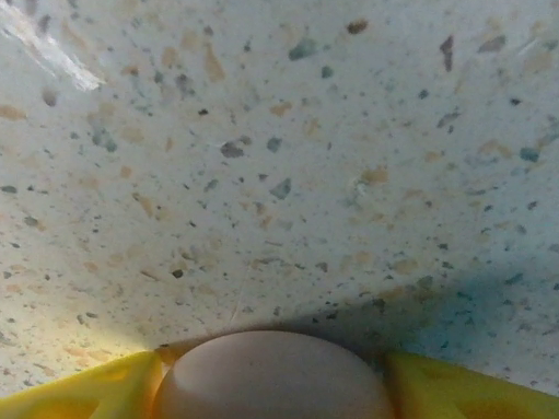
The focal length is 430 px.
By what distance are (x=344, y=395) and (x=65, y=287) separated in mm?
54

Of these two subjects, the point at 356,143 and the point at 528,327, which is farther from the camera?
the point at 528,327

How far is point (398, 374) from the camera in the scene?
3.13 inches

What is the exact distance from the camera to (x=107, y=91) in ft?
0.18

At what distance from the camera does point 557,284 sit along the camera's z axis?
3.11 inches

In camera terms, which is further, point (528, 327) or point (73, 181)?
point (528, 327)

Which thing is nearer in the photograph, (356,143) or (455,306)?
(356,143)

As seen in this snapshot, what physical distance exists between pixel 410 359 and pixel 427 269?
0.065 feet

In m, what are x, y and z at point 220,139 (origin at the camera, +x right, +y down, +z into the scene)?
(-0.008, -0.010, 0.060)

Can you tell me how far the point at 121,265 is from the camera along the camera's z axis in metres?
0.07

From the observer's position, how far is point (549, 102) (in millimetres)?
58

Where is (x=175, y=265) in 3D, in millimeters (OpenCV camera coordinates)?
(-18, 10, 75)

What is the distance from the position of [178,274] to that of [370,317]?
0.04 m

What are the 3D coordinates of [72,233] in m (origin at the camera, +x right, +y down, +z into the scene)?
(-0.035, 0.004, 0.070)

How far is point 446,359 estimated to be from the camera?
0.09m

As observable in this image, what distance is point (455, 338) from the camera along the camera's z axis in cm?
8.8

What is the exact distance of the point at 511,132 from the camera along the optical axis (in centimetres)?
6.0

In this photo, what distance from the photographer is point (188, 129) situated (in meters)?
0.06

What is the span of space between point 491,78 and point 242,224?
0.134ft

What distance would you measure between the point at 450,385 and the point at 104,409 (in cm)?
5.7

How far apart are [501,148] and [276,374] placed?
49 millimetres
